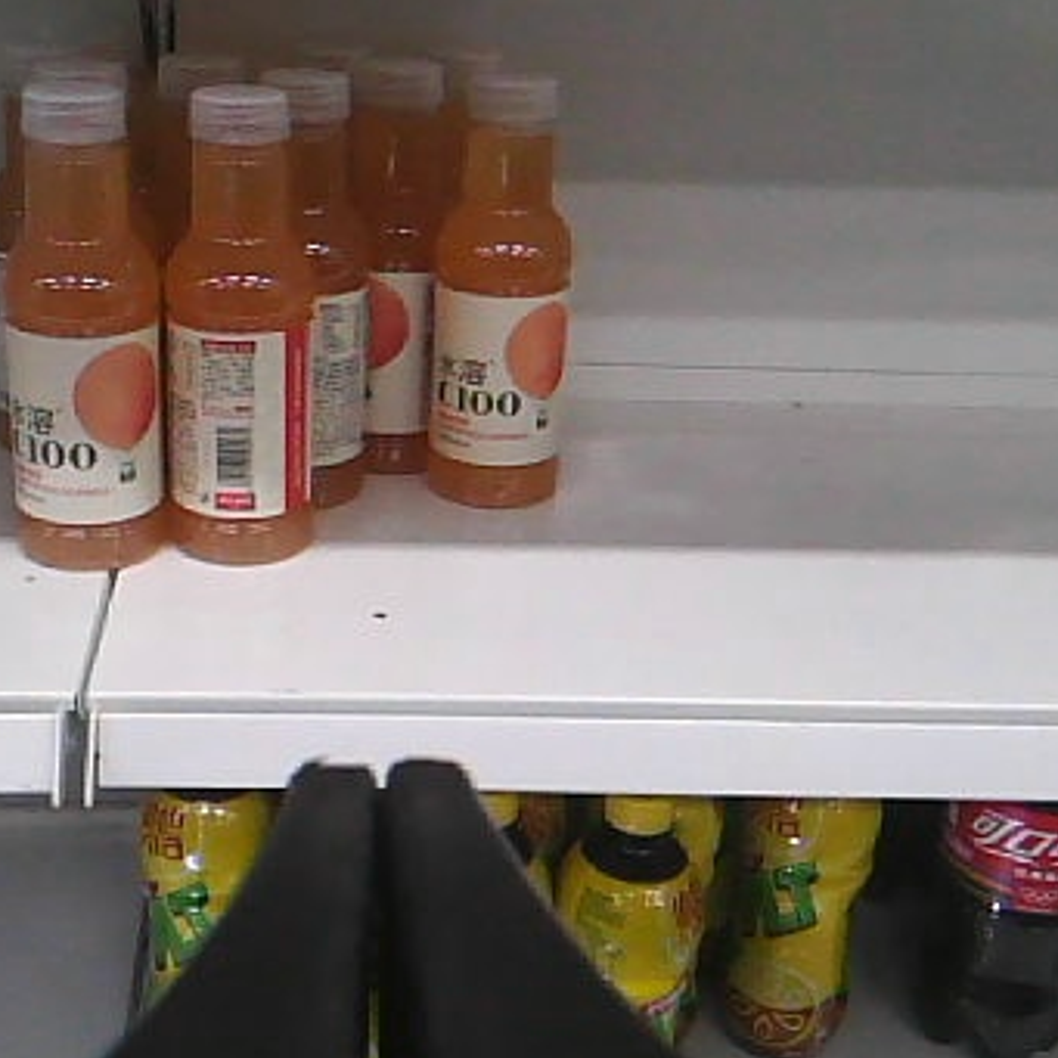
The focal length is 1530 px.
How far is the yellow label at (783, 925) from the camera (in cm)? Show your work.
Real size ~ 5.7 cm
Endpoints: (735, 921), (849, 931)
Size in pixels = sqrt((849 - 735)**2 + (931 - 921)**2) = 114 px
Distance from the camera = focal length * real size / size in pixels = 1530 * 5.7 / 114 = 76.5 cm
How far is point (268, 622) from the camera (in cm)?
61.8
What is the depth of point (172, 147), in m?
0.64
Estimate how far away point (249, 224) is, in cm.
61.9
